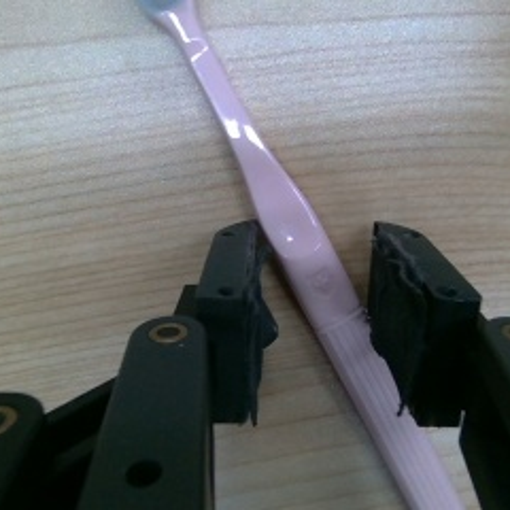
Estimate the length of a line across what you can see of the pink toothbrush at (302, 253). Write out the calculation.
Real size ≈ 1.0 cm
Endpoints: (282, 265), (327, 241)
Size in pixels = sqrt((327 - 282)^2 + (265 - 241)^2) = 51 px
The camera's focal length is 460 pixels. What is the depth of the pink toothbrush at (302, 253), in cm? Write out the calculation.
Depth = focal length * real size / size in pixels = 460 * 1.0 / 51 = 9.0 cm
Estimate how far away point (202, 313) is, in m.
0.071
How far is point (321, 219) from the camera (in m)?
0.106
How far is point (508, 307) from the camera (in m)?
0.112
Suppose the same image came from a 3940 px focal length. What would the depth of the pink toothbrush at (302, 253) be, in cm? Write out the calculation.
Depth = focal length * real size / size in pixels = 3940 * 1.0 / 51 = 77.3 cm
